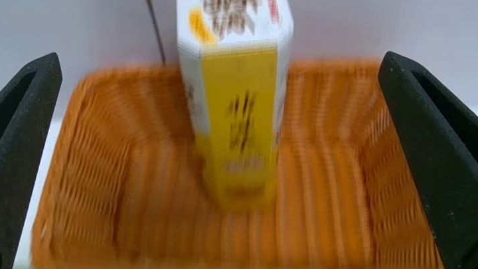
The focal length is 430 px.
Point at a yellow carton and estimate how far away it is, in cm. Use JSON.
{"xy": [235, 18], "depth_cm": 23.2}
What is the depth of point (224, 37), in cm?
22.3
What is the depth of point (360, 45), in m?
0.38
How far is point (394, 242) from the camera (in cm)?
32.2
